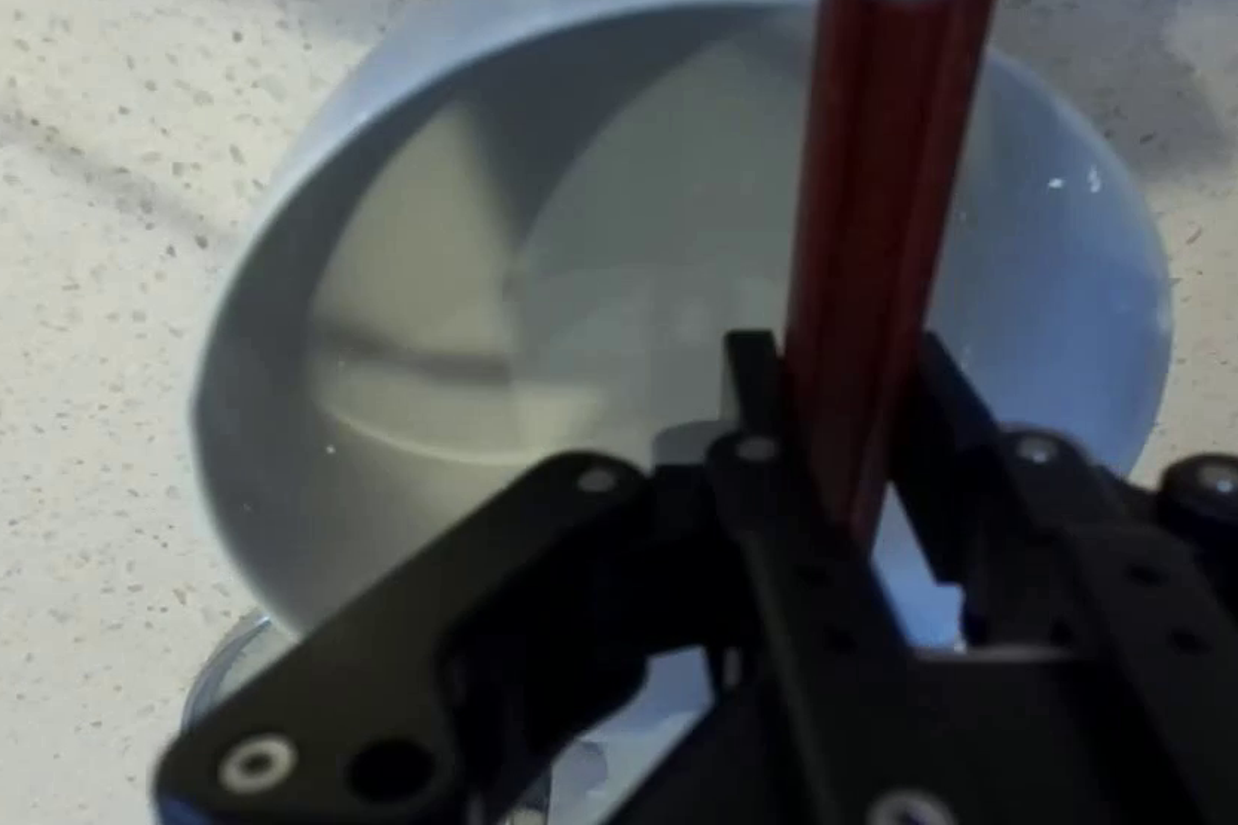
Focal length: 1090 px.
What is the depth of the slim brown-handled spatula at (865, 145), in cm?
14.0
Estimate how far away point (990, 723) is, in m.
0.09
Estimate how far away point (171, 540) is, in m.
0.29
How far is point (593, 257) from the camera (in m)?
0.25
